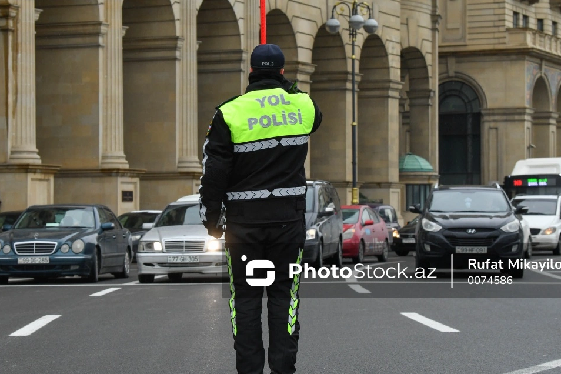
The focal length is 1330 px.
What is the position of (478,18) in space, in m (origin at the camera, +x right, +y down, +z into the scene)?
(11.12, -9.47, 74.64)

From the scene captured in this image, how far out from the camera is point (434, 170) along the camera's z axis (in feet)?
212

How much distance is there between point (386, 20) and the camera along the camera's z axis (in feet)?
192

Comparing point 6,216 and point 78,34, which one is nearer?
point 6,216

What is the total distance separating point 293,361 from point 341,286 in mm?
11363

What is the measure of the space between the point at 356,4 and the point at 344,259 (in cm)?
1473

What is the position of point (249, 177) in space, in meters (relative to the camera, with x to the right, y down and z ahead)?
(-0.19, -0.06, 8.28)

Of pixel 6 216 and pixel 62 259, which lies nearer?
pixel 62 259

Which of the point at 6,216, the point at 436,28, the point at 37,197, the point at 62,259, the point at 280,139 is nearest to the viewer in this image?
the point at 280,139

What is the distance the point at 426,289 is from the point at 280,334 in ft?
36.0

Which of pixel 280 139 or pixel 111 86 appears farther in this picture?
pixel 111 86

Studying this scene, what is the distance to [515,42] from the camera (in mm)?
74345

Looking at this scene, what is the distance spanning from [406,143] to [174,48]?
1495 inches

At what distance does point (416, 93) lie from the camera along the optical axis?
6420 centimetres

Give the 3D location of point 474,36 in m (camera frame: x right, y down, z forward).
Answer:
(10.92, -8.47, 74.90)

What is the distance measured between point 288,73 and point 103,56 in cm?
1354

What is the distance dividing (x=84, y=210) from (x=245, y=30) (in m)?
24.7

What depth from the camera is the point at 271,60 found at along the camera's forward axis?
27.5 ft

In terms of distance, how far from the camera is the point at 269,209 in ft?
27.0

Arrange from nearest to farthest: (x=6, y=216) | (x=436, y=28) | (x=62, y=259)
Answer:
(x=62, y=259)
(x=6, y=216)
(x=436, y=28)

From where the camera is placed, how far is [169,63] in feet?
141

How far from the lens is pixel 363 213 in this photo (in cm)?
3248

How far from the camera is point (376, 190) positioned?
195 ft
